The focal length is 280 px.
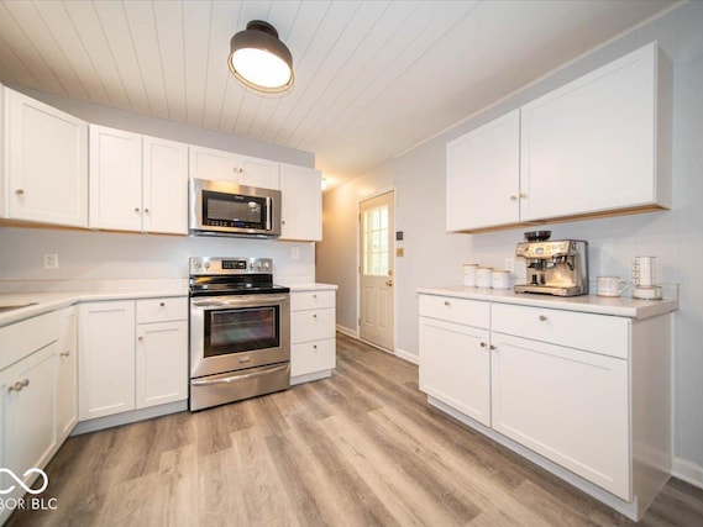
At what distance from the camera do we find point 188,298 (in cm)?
222

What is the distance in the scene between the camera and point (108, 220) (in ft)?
7.28

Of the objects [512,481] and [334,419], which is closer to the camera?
[512,481]

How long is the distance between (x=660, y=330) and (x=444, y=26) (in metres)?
2.04

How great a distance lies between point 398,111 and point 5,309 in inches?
115

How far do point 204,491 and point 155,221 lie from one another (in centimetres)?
201

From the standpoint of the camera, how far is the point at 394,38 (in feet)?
5.63

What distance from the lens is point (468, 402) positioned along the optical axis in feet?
6.25

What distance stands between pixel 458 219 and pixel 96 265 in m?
3.09

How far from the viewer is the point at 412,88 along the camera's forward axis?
7.25 ft

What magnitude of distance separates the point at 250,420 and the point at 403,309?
2.07m

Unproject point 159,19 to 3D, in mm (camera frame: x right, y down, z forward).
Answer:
(-1092, -1398, 1613)

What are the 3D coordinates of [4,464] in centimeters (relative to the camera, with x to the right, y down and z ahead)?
(-141, 82, 116)

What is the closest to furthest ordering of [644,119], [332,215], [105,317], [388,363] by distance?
[644,119] → [105,317] → [388,363] → [332,215]

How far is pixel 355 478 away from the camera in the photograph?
1.51m

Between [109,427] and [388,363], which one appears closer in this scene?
[109,427]

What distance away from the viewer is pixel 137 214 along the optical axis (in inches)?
91.5

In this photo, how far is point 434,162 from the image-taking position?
304cm

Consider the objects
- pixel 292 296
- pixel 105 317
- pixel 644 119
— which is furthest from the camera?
pixel 292 296

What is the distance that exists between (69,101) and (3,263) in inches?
55.1

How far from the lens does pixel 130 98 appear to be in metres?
2.38

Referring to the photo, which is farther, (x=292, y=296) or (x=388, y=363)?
(x=388, y=363)

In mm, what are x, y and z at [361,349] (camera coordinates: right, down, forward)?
(142, 1195, 3858)
